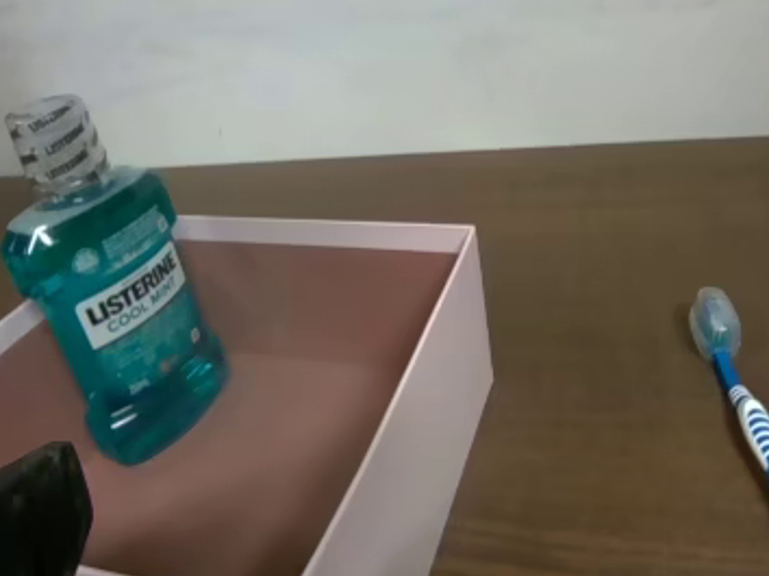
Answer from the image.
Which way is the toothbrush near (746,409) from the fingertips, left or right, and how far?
right 141mm
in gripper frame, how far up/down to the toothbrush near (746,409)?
down 133mm
